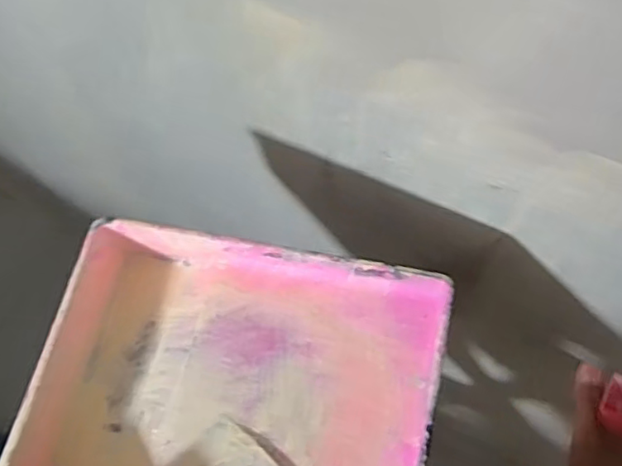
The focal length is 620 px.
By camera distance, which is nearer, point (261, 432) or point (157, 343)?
point (261, 432)

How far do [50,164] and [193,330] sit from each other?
4.186 ft

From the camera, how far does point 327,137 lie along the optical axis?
0.681 metres

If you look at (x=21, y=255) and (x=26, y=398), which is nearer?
(x=26, y=398)

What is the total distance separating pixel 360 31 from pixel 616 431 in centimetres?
36.2

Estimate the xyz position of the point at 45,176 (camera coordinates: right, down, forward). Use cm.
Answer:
(-73.8, -15.7, 180.0)

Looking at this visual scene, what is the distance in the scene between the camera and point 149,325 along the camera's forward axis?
26.05 inches

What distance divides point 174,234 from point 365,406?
0.252m

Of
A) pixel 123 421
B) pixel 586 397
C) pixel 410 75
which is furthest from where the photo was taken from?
pixel 123 421

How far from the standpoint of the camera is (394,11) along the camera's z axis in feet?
1.542

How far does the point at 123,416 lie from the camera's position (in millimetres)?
632

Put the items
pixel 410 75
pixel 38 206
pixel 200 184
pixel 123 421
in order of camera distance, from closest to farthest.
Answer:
pixel 410 75
pixel 123 421
pixel 200 184
pixel 38 206

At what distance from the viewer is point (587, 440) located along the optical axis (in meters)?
0.440

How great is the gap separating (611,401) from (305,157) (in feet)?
1.601

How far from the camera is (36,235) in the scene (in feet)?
6.071

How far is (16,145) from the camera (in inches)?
68.69

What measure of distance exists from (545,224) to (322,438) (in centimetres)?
28.6

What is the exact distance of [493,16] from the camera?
0.425 metres

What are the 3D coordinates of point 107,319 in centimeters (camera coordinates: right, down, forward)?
(-20.9, 9.0, 65.8)

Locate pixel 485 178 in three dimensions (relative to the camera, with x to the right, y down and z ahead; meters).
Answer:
(0.164, -0.051, 0.575)

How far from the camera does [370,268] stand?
0.589 meters

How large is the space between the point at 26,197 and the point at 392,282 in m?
1.493

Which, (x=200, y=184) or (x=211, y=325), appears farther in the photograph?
(x=200, y=184)
